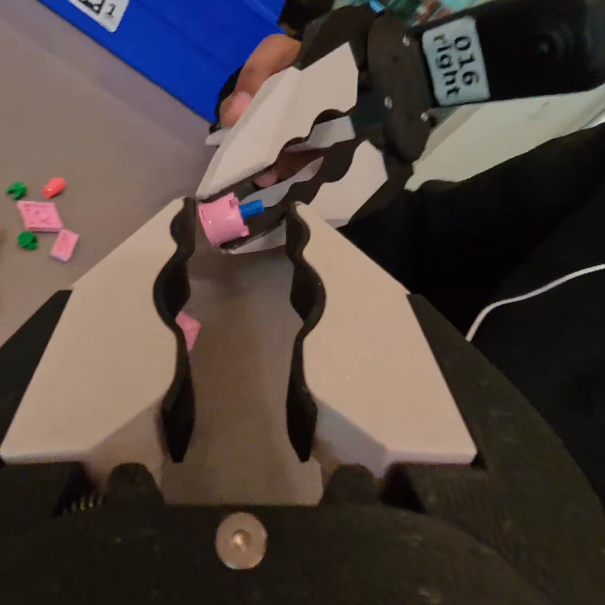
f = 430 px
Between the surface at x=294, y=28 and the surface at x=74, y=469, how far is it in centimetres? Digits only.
237.1
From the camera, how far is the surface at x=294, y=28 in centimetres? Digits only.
198.3
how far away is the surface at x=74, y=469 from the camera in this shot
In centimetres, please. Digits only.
6.1
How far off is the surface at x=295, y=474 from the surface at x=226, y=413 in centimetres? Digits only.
4.4
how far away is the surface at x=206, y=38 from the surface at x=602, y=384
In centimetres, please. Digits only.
35.0
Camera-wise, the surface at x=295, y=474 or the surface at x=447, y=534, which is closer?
surface at x=447, y=534
